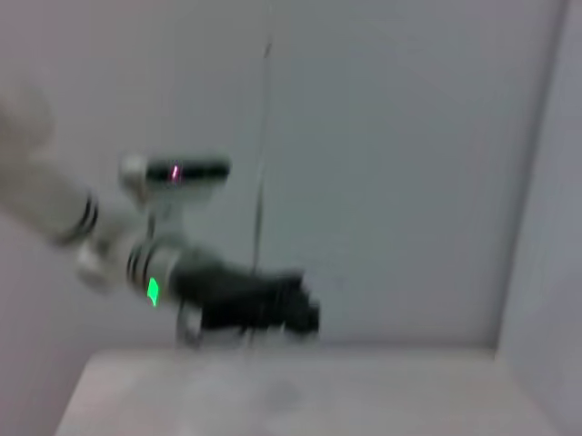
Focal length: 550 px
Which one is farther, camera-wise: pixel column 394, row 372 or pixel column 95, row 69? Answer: Pixel column 394, row 372
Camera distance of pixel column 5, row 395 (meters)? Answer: 0.770 meters
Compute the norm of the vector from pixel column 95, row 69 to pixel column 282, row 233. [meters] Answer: 0.303 meters
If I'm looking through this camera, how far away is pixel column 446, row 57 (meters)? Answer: 0.684 meters
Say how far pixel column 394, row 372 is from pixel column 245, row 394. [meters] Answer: 0.210 meters
